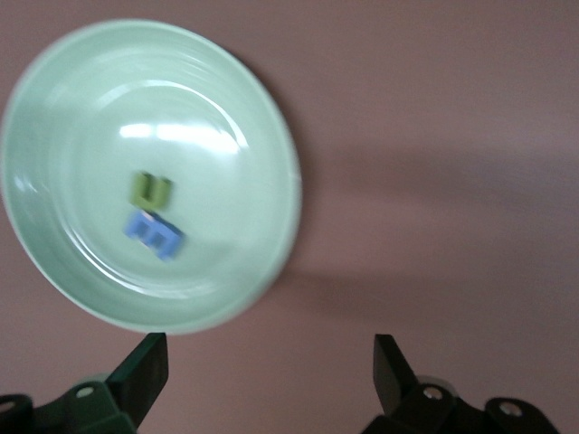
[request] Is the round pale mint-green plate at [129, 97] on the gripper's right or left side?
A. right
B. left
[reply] B
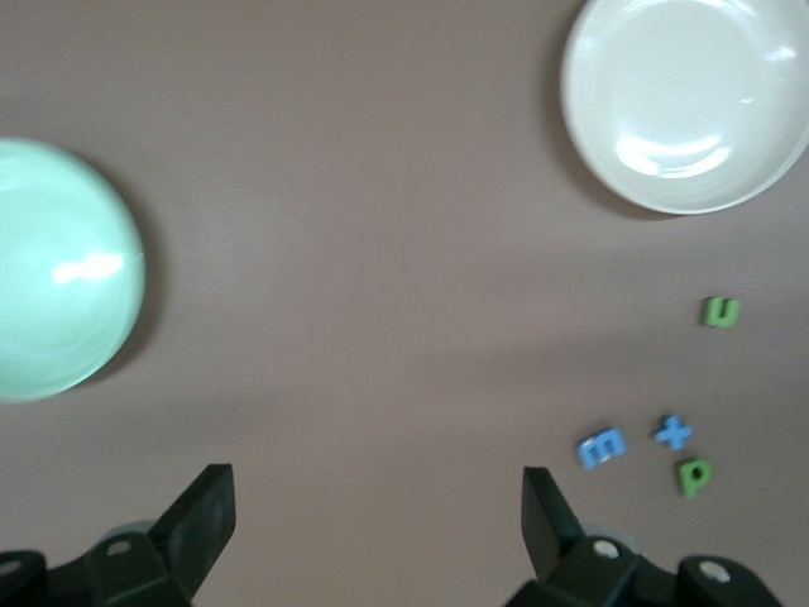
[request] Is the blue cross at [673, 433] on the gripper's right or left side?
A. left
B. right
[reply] B
